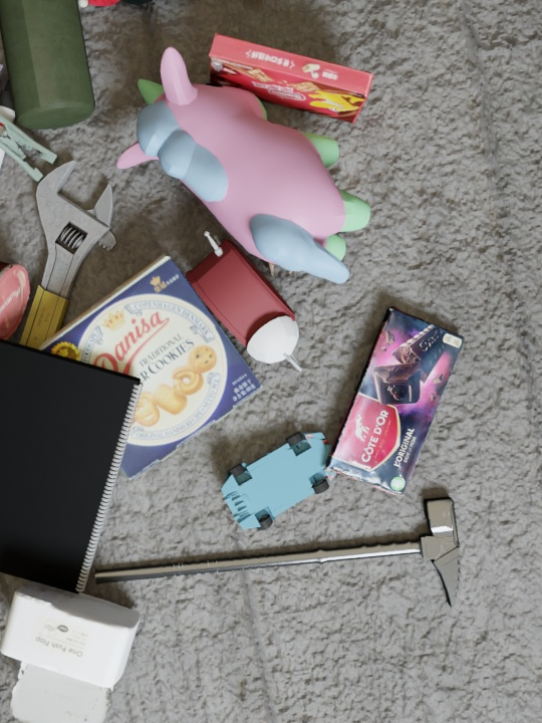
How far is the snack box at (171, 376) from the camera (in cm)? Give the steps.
Edge pixels: (101, 299), (196, 434)
Real span ≈ 14.4 cm
Apparent span = √((196 − 101)² + (434 − 299)²) = 165 px
Focal length ≈ 920 px
Depth = focal length × real span ÷ apparent span = 920 × 14.4 ÷ 165 = 80.3 cm
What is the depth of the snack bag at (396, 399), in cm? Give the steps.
Edge pixels: (428, 322), (365, 482)
Real span ≈ 15.1 cm
Apparent span = √((428 − 365)² + (482 − 322)²) = 172 px
Depth = focal length × real span ÷ apparent span = 920 × 15.1 ÷ 172 = 80.8 cm
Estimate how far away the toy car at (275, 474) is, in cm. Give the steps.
Edge pixels: (225, 503), (328, 446)
Real span ≈ 10.5 cm
Apparent span = √((328 − 225)² + (503 − 446)²) = 118 px
Depth = focal length × real span ÷ apparent span = 920 × 10.5 ÷ 118 = 81.9 cm
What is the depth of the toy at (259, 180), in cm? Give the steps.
Edge pixels: (138, 85), (369, 220)
Real span ≈ 21.8 cm
Apparent span = √((369 − 138)² + (220 − 85)²) = 268 px
Depth = focal length × real span ÷ apparent span = 920 × 21.8 ÷ 268 = 74.8 cm
